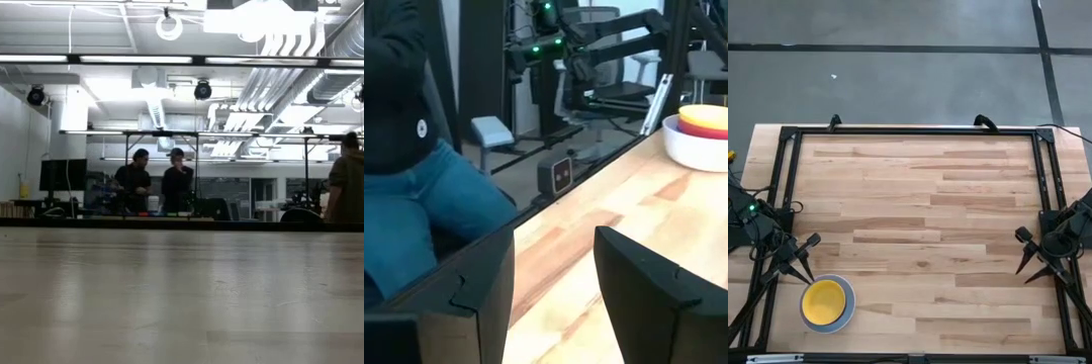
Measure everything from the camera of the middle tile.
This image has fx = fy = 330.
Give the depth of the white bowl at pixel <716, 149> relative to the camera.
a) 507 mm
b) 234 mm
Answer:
a
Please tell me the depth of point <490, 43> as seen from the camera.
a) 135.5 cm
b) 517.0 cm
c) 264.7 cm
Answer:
c
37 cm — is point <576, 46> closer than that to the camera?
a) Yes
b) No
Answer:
b
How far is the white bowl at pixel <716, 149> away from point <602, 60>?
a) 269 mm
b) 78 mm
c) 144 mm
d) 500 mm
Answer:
d
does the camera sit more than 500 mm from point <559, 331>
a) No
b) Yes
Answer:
a
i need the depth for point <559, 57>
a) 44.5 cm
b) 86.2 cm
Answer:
b
